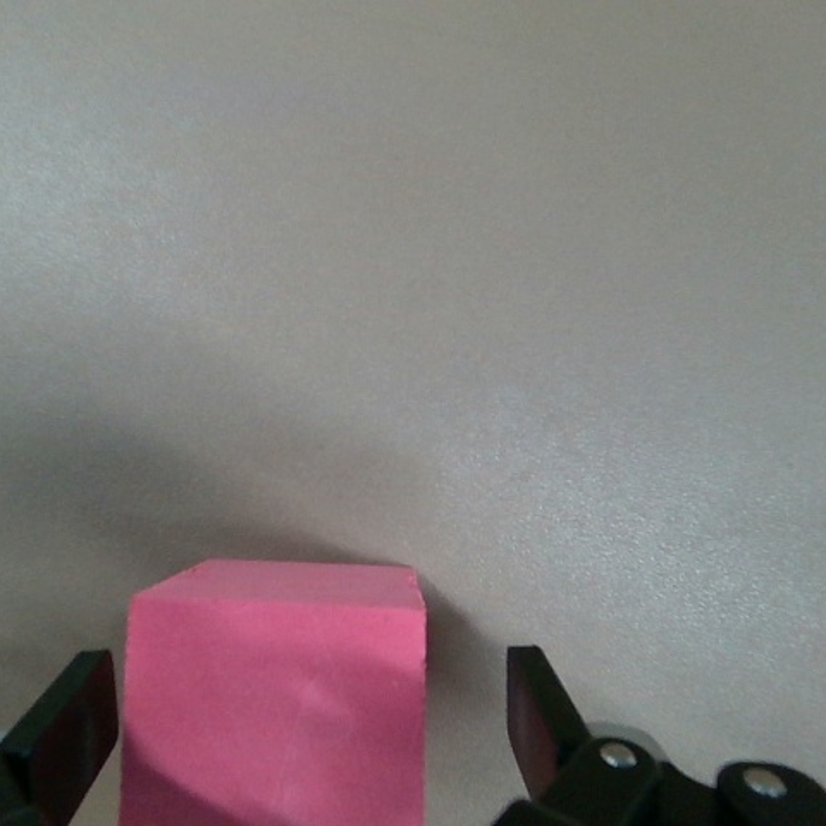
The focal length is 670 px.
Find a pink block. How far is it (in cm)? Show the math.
Position in the image: (274, 684)
Opposite edges: (124, 693), (424, 693)
Apparent span = 424 - 124 = 300 px
Actual span ≈ 5.8 cm
Depth = focal length · actual span / apparent span = 670 · 5.8 / 300 = 13.0 cm
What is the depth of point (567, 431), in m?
0.190
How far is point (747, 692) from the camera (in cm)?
18.2
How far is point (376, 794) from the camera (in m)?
0.124
